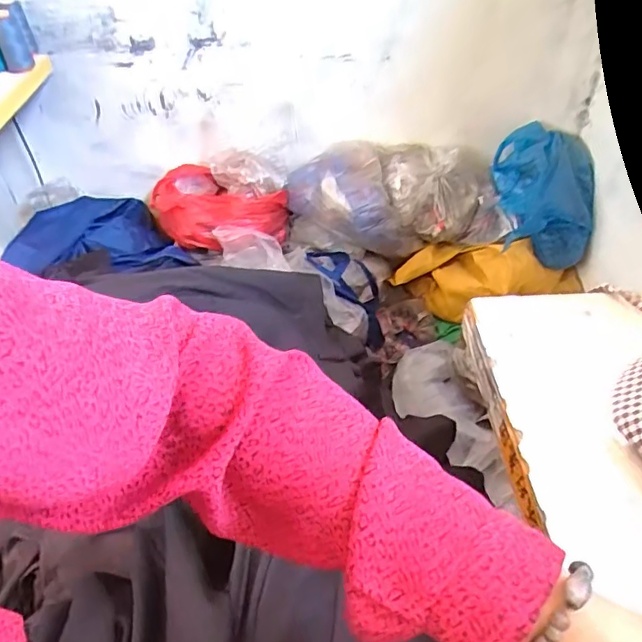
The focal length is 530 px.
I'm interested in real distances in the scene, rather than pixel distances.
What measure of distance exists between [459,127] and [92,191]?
1031 mm

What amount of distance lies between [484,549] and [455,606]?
0.027m

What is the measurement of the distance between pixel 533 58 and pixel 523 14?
0.120 metres

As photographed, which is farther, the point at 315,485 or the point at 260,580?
the point at 260,580

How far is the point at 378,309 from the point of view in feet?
4.753

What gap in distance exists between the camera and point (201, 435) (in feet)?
0.913

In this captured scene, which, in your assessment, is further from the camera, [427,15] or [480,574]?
[427,15]

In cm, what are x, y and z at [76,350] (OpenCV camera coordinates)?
(-10.1, 1.2, 21.9)

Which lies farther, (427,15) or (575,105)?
(575,105)

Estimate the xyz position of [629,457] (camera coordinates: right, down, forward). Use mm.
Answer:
(261, 115, 448)

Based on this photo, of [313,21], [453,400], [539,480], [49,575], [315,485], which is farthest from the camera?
[453,400]

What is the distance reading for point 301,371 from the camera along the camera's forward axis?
28.2 cm

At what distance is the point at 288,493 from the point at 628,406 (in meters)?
0.344

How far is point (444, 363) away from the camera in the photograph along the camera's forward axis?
1339mm

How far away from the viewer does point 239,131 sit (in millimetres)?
1396

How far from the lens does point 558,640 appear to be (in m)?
0.209

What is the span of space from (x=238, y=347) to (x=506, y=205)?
3.980 feet

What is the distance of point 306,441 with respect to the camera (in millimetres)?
260

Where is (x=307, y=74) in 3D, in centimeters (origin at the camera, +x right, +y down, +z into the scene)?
(-3.3, -60.0, 129.1)

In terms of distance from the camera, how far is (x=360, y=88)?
1.320 m

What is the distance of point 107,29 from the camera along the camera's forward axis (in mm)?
1289

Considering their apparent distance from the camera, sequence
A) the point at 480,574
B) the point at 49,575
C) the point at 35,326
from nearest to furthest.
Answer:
1. the point at 35,326
2. the point at 480,574
3. the point at 49,575

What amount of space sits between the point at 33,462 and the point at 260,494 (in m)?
0.111
